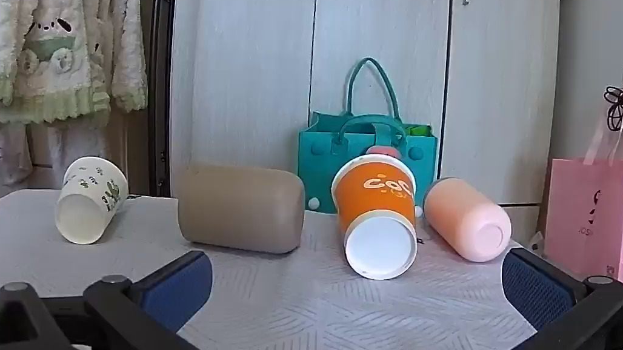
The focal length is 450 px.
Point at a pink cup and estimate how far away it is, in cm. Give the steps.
Pixel: (476, 226)
Opposite edges: (449, 243), (485, 196)
Size in pixels = √((485 - 449)² + (243 - 196)²) = 59 px
Real size ≈ 5.6 cm
Distance from the camera = focal length · real size / size in pixels = 450 · 5.6 / 59 = 42.7 cm
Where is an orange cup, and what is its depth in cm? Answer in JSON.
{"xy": [371, 190], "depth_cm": 40.3}
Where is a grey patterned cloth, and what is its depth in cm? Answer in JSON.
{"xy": [290, 316], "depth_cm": 29.3}
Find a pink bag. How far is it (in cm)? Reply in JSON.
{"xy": [597, 198], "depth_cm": 88.9}
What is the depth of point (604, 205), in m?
0.85
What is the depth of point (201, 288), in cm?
11.7
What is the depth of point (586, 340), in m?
0.07
